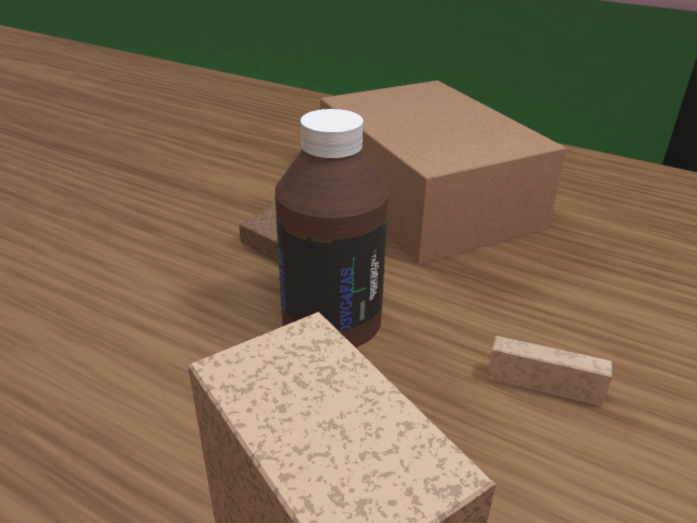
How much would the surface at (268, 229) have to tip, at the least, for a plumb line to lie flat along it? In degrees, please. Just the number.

89

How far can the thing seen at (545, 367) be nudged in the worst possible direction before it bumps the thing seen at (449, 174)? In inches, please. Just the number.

4

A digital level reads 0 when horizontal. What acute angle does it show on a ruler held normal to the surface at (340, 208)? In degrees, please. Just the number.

34

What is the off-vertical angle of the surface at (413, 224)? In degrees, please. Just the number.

0

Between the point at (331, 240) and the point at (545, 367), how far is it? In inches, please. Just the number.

5

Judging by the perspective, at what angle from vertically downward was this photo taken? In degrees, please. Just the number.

56

